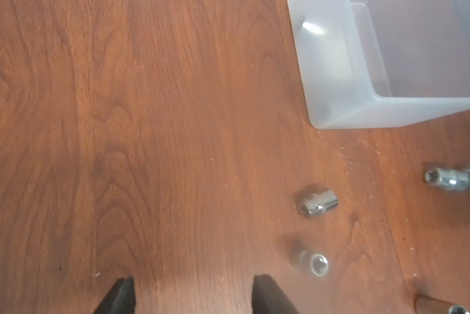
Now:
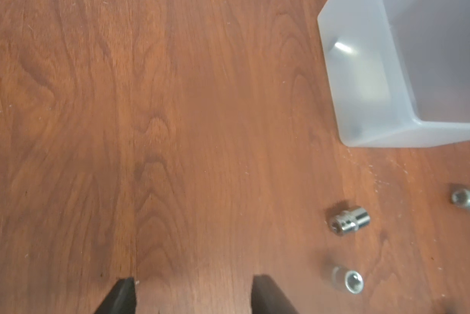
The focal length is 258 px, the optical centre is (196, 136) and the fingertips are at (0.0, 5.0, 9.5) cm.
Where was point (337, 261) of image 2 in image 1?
[306, 244]
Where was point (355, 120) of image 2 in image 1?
[324, 101]
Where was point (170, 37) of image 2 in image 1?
[132, 22]
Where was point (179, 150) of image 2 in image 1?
[141, 138]
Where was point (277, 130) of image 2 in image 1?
[245, 115]
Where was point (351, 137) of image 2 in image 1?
[320, 119]
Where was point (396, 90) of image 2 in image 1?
[357, 69]
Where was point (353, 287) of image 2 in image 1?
[319, 270]
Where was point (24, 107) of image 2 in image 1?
out of view
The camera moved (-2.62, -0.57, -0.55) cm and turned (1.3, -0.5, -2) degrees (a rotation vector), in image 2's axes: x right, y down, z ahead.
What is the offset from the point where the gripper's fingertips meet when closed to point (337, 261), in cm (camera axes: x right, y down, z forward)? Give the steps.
Same point in image 1: (306, 244)
Lens distortion: small
With the camera's turn undone = (306, 244) rotated by (-1.3, 0.5, 2) degrees = (306, 255)
Parallax in x = 306 - 337 = -31 px
Pixels from centre = 306 - 196 = 110 px
Depth = (focal length * move right - pixels from centre * move ahead) / parallax = (258 * (-2.62) - 110 * (-0.55)) / (-31) = (-675.96 - (-60.5)) / (-31) = -615.46 / (-31) = 19.9 cm
Right of the camera ≈ 10.9 cm
Down from the camera ≈ 9.0 cm
From the fingertips = (right, down, depth) - fingertips = (10.9, 9.0, 19.9) - (0.0, 5.0, 9.5) = (10.9, 4.0, 10.4) cm
Between the fingers? no
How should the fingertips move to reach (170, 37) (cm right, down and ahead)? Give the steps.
Same point in image 1: (132, 22)
Lens distortion: small
With the camera's turn undone = (132, 22) rotated by (-1.3, 0.5, 2) degrees = (139, 27)
Parallax in x = 139 - 170 = -31 px
Pixels from centre = 139 - 196 = -57 px
Depth = (focal length * move right - pixels from centre * move ahead) / parallax = (258 * (-2.62) - (-57) * (-0.55)) / (-31) = (-675.96 - 31.35) / (-31) = -707.31 / (-31) = 22.8 cm
Right of the camera ≈ -2.3 cm
Down from the camera ≈ -8.2 cm
From the fingertips = (right, down, depth) - fingertips = (-2.3, -8.2, 22.8) - (0.0, 5.0, 9.5) = (-2.3, -13.2, 13.3) cm
Between the fingers? no
